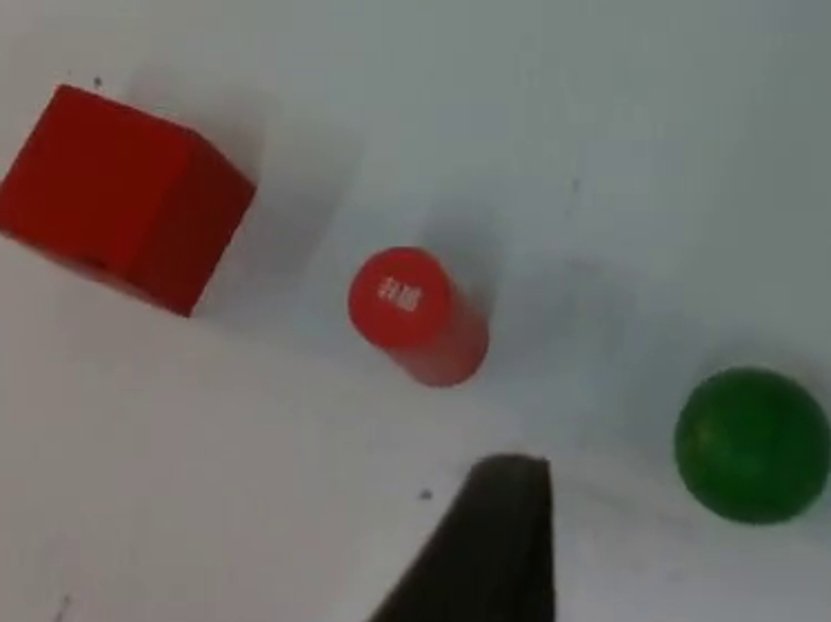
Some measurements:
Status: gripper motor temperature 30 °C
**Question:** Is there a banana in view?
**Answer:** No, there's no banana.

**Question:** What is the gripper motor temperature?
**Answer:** The gripper motor temperature is 30 °C.

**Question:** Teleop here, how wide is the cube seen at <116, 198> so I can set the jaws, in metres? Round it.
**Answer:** The breadth of the cube seen at <116, 198> is about 0.07 m.

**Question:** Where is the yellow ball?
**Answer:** The ball is green, on the right.

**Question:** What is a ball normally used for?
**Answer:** A ball is normally used for playing games, such as throwing or rolling.

